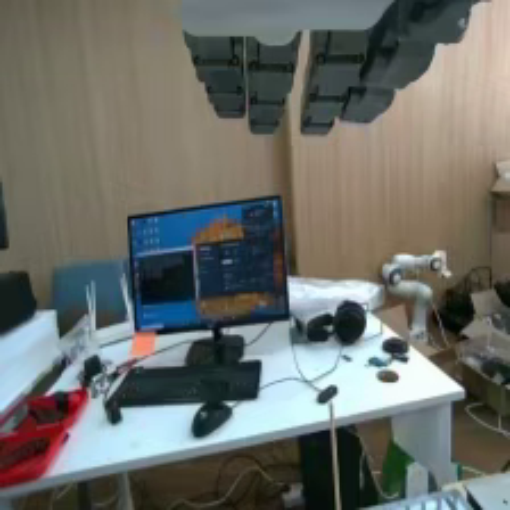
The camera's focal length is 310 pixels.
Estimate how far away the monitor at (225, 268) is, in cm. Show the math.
True span ≈ 53.0 cm
Opposite edges: (133, 275), (286, 264)
Apparent span = √((286 - 133)² + (275 - 264)²) = 153 px
Distance from the camera = focal length · true span / apparent span = 310 · 53.0 / 153 = 107.4 cm
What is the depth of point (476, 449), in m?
1.614
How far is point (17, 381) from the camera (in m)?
1.044
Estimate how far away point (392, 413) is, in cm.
76.4
